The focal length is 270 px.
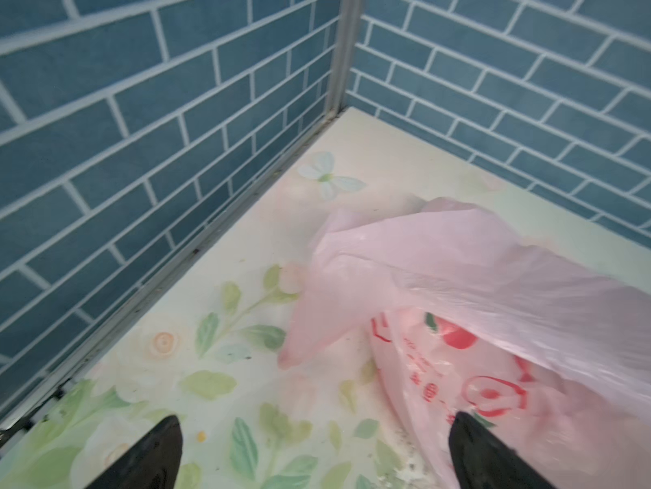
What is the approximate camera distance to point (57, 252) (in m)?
0.25

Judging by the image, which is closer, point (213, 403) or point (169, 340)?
point (213, 403)

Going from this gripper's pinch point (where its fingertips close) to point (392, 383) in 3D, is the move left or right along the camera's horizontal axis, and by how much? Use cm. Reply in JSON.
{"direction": "right", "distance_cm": 7.5}

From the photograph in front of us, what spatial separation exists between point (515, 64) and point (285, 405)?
588 millimetres

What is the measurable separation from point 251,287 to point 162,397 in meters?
0.14

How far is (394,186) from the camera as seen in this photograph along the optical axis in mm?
492

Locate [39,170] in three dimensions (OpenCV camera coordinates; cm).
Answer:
(-22.6, -5.5, 21.1)

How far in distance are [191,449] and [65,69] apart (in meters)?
0.31

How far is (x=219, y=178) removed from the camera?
417 mm

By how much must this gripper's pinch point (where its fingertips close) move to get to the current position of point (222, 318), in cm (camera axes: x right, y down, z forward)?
(-11.6, 2.3, 22.0)

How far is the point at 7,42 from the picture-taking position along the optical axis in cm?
17.4

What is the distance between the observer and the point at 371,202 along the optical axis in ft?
1.51

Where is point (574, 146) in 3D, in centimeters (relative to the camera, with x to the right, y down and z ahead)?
(42.9, -15.5, 50.7)

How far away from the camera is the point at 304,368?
0.29 m

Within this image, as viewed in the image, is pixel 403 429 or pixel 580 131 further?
pixel 580 131

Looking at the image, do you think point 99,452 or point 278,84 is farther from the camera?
point 278,84

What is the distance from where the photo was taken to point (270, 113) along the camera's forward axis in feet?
1.53

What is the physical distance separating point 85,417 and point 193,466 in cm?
11.3

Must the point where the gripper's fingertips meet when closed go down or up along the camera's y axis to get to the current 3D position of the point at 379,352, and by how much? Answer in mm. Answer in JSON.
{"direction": "down", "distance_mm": 54}

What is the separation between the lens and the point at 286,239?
390mm

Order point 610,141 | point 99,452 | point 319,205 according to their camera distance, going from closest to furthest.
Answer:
point 99,452, point 319,205, point 610,141

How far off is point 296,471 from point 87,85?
1.162ft

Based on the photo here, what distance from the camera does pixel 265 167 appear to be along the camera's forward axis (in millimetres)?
523

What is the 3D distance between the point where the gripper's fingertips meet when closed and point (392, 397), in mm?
228

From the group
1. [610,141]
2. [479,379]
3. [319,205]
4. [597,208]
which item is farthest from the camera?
[597,208]

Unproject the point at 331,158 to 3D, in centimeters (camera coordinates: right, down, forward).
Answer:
(0.9, -14.1, 50.8)

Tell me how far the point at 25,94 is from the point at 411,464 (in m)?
0.42
